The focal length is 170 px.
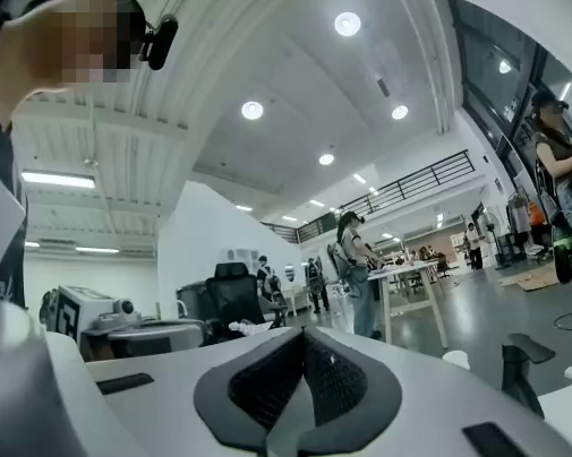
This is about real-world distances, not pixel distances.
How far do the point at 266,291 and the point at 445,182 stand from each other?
5922 mm

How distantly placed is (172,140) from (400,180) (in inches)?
247.52

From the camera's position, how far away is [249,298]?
62.42 inches

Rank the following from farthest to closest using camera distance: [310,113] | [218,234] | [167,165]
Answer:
[310,113] → [218,234] → [167,165]

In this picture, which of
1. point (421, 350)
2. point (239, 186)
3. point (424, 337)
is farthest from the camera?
point (239, 186)

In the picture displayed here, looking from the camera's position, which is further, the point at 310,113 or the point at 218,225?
the point at 310,113

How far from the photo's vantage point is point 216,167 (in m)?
6.403

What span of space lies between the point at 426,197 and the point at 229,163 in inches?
275.98

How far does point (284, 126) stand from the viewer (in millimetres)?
5177

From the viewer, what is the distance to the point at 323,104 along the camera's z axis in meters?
4.537

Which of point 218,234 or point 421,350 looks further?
point 218,234

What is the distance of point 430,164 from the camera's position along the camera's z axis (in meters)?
4.417

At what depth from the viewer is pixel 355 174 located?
739.0cm

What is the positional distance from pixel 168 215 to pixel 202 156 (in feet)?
12.738

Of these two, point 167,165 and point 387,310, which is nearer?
point 387,310

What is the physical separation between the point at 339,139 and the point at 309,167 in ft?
5.838

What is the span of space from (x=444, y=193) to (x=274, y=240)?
5.554 m

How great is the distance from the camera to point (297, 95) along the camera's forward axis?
423.1cm

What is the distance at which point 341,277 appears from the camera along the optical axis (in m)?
1.552

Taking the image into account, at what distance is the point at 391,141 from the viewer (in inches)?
215.73

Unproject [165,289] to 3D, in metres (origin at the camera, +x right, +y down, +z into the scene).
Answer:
(-1.888, 0.900, 2.301)

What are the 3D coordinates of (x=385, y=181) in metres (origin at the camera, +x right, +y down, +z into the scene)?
(3.744, -1.858, 5.792)

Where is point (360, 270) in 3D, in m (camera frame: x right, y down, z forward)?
(0.720, 0.406, 1.517)
